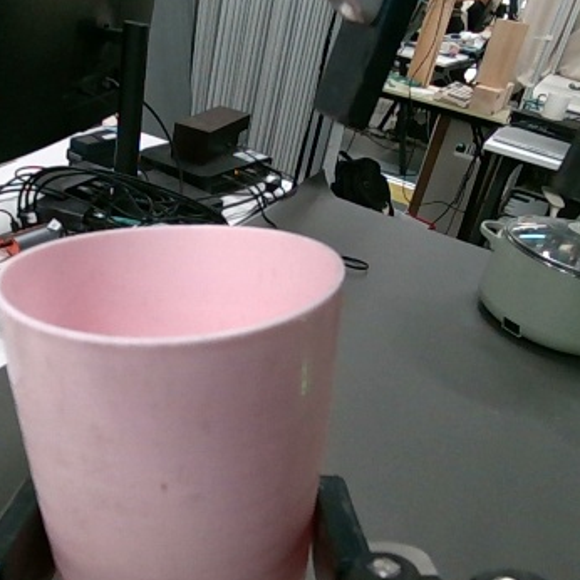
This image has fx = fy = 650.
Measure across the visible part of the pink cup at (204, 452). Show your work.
Real size ≈ 5.6 cm
Opposite edges: (27, 452), (322, 452)
Size in pixels = 322 - 27 = 295 px
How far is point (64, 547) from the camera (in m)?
0.129
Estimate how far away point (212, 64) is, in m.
2.651
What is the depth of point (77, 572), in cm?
13.0
